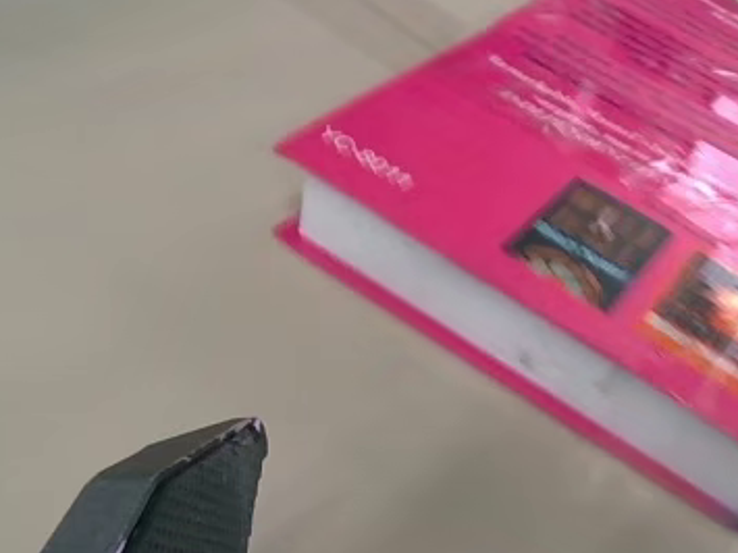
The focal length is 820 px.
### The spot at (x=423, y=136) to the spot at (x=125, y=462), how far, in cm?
14.3 cm.

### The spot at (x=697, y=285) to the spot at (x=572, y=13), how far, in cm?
13.2 cm.

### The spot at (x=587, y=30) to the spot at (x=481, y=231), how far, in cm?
12.2 cm.

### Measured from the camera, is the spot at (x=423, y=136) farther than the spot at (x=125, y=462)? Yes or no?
Yes.

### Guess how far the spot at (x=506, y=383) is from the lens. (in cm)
18.9 cm.

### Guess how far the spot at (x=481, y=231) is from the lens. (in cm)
18.7 cm.

